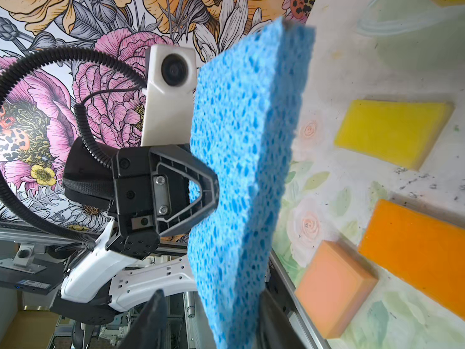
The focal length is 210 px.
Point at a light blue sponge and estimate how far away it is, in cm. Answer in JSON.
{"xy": [250, 88], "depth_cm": 7.7}
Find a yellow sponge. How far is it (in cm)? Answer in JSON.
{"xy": [393, 131], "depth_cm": 26.3}
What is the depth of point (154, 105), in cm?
17.3
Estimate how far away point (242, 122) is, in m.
0.082
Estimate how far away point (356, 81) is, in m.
0.346
